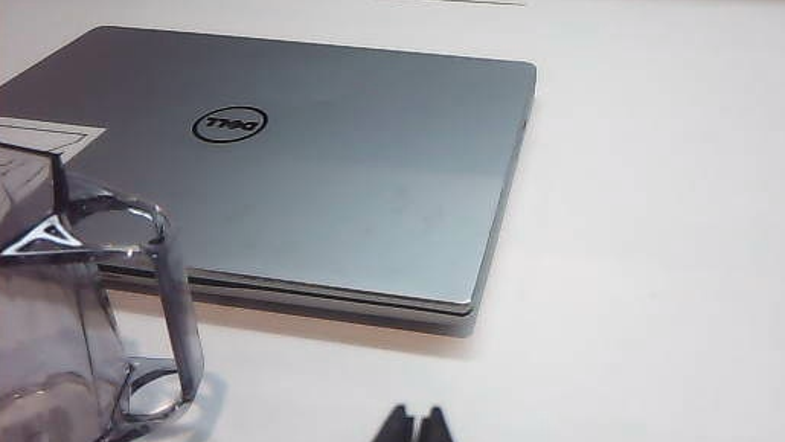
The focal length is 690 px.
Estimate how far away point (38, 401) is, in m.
0.21
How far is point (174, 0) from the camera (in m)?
0.61
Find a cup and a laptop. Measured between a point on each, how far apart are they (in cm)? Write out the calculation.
Cup: at (58, 381), depth ≈ 21.3 cm
Laptop: at (339, 168), depth ≈ 35.8 cm
Difference across the image ≈ 8.5 cm
Depth difference = 35.8 - 21.3 = 14.5 cm
Total distance = √(difference across the image² + depth difference²) = √(8.5² + 14.5²) = 16.8 cm
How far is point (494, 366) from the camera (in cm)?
27.8
